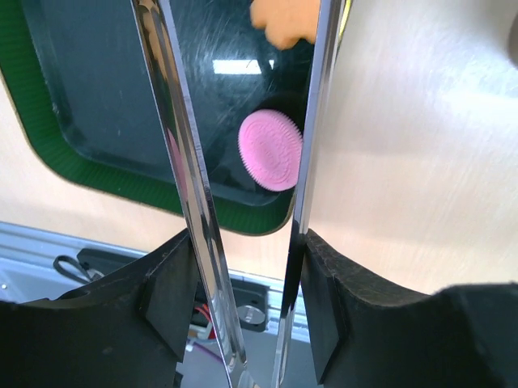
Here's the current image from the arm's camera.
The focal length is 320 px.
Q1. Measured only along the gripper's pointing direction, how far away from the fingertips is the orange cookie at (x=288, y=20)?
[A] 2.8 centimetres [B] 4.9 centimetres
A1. B

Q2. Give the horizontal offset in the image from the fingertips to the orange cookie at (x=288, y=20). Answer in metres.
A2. right: 0.017 metres

